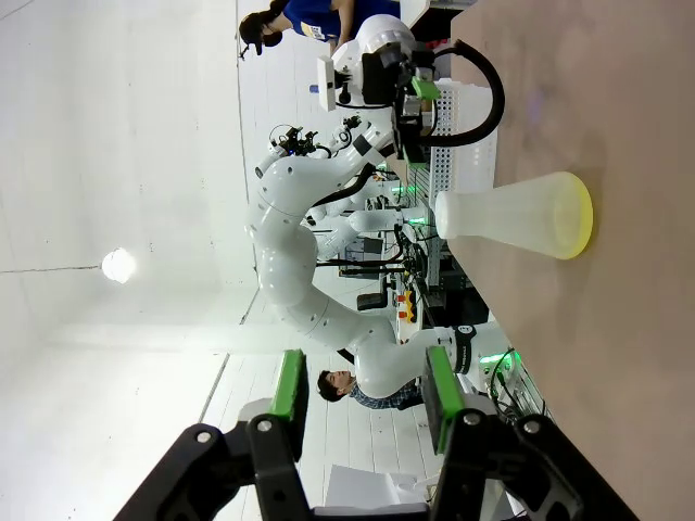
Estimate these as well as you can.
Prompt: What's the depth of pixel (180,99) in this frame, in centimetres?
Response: 362.8 cm

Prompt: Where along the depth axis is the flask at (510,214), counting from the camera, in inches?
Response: 12.9 in

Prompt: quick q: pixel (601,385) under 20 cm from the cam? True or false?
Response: False

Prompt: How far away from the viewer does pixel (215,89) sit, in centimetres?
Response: 363.3 cm

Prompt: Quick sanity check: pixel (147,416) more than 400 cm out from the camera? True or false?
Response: False

